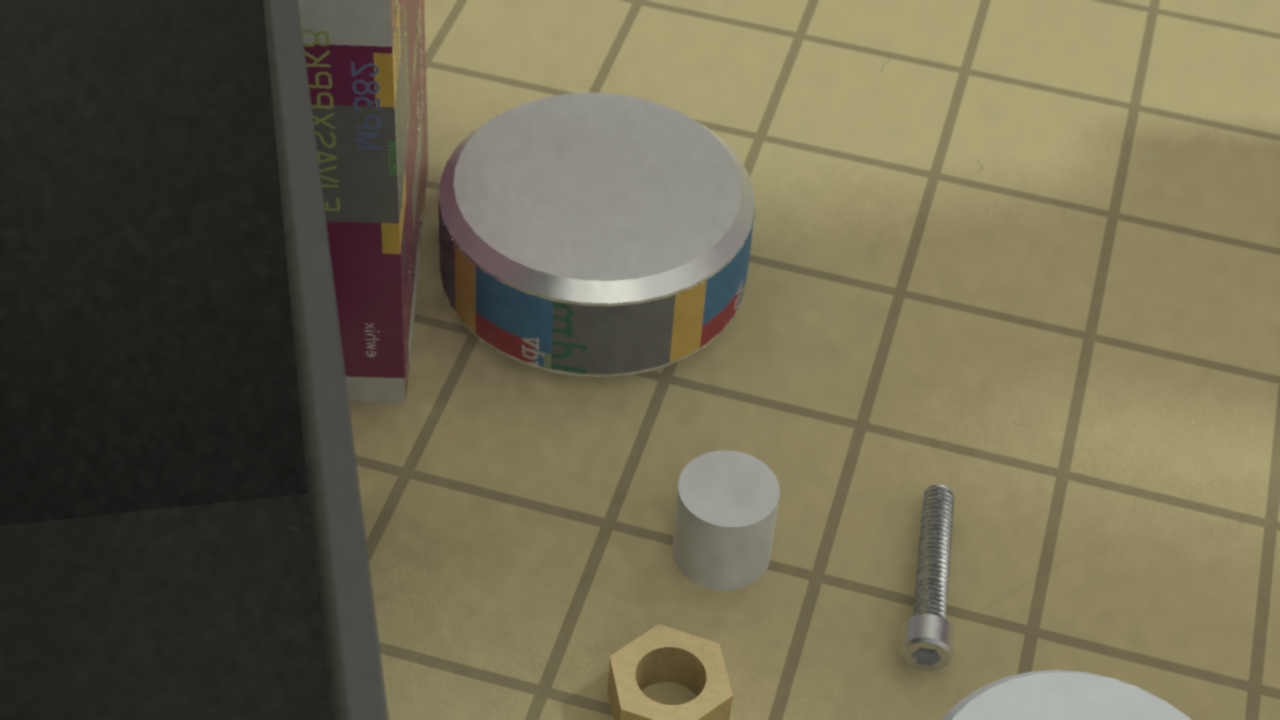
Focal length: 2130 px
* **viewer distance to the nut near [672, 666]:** 49.4 cm
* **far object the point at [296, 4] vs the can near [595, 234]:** The can near [595, 234]
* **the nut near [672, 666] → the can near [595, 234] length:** 12.2 cm
